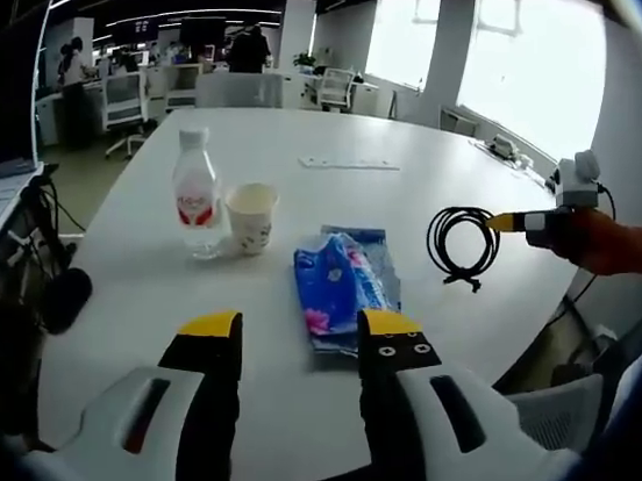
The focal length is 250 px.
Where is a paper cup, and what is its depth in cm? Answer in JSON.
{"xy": [250, 202], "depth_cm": 31.9}
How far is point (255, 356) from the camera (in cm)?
21.2
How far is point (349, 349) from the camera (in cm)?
20.9
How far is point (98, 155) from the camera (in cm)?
210.9
